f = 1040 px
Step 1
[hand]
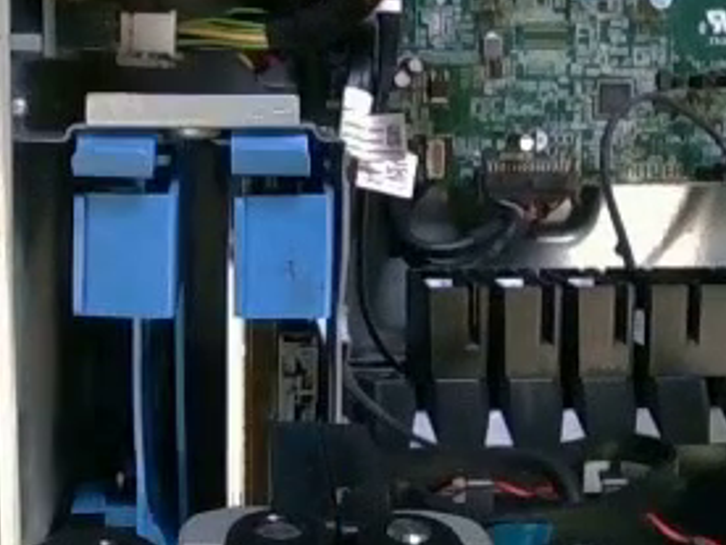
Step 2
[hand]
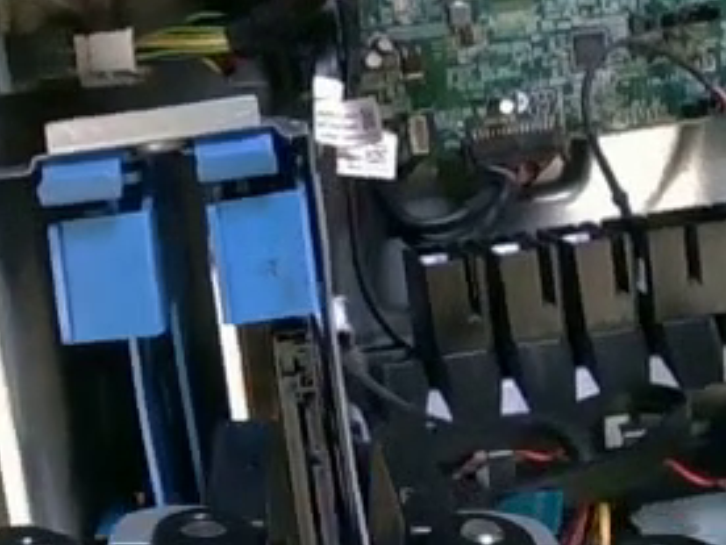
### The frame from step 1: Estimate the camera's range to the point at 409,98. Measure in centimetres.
35.6 centimeters

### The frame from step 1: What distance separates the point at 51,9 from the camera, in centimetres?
21.4 centimeters

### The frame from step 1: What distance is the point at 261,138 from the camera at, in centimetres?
21.5 centimeters

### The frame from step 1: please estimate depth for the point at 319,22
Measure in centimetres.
27.7 centimeters

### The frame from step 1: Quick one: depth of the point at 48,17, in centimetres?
21.3 centimeters

